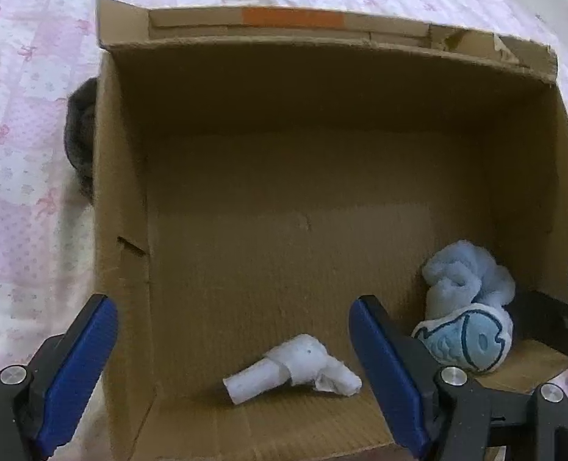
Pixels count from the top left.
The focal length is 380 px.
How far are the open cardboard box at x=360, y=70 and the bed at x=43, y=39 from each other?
Around 0.365 m, point to point.
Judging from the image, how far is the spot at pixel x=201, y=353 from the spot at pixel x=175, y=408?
That's roughly 0.040 m.
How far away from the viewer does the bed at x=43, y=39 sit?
0.320 m from the camera.
